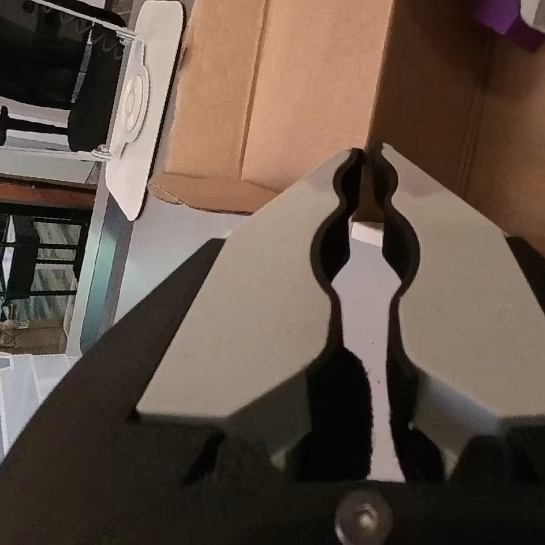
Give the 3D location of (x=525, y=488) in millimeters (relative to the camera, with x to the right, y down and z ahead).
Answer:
(29, 23, 52)

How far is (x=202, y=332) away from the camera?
0.081m

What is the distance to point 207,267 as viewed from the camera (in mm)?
93

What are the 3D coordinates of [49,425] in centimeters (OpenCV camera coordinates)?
(-2.8, 1.9, 7.4)

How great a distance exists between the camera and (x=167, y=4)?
469 mm

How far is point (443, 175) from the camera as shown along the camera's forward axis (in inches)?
6.32

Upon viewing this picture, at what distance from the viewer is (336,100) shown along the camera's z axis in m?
0.163

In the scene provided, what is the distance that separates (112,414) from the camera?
7.3 cm

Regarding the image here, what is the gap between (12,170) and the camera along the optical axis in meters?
3.861

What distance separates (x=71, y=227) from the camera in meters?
4.826

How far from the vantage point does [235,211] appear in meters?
0.187
